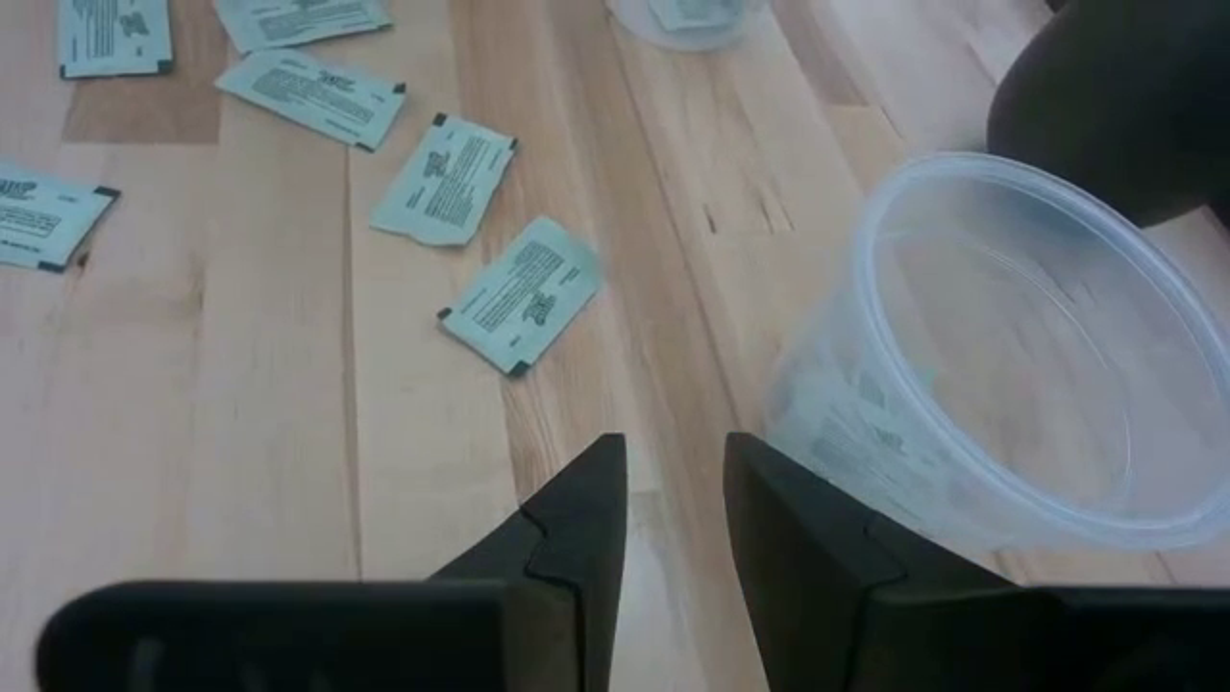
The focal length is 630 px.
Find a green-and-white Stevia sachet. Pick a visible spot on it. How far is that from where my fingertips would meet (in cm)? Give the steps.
Where the fingertips would meet: at (678, 457), depth ≈ 10.9 cm
Green-and-white Stevia sachet: at (339, 102), depth ≈ 24.2 cm
Ahead = object depth - fingertip depth = 24.2 - 10.9 = 13.3 cm
Right of the fingertips ≈ -11.9 cm
Down from the fingertips ≈ -11.5 cm
Total distance = √(ahead² + right² + down²) = √(13.3² + (-11.9)² + (-11.5)²) = 21.2 cm
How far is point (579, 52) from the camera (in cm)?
29.0
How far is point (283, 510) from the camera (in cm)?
17.1
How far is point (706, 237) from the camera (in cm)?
25.3
